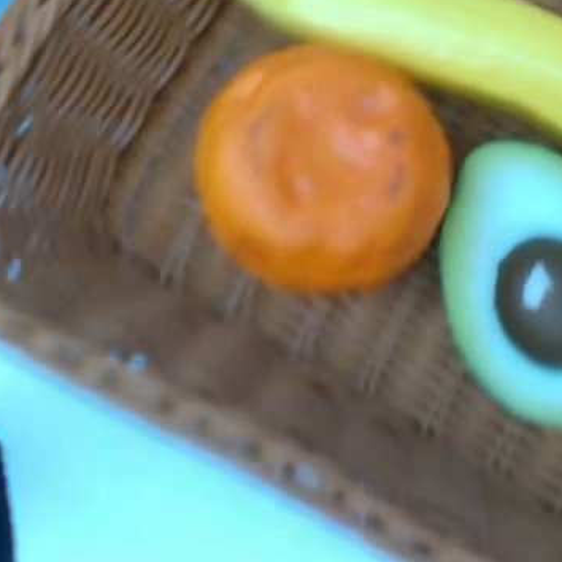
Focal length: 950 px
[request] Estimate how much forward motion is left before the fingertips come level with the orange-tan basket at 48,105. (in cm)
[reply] Around 16.6 cm
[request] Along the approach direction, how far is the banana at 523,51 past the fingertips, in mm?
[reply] Around 178 mm
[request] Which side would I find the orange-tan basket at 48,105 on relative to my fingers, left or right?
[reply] Left
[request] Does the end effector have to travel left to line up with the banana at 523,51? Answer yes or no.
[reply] No
